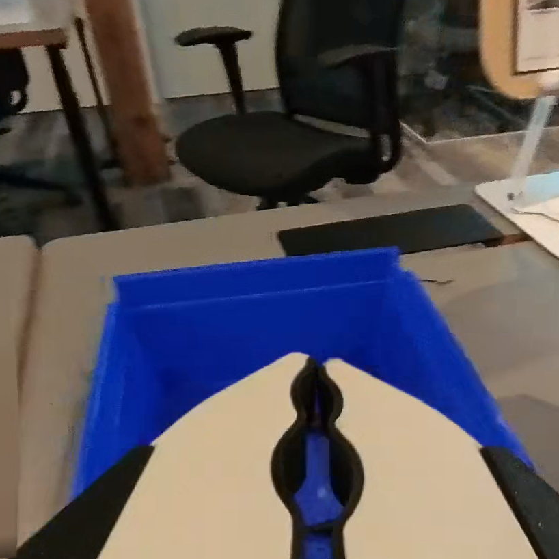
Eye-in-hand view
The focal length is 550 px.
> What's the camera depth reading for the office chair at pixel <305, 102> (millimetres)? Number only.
1933
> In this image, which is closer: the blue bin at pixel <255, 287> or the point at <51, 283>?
blue bin at pixel <255, 287>
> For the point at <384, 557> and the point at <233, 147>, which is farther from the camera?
point at <233, 147>
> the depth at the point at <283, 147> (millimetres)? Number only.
1666
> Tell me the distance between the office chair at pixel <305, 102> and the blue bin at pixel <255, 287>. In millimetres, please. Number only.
1601
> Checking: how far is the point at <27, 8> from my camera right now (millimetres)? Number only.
1751
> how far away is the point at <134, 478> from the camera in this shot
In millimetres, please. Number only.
85
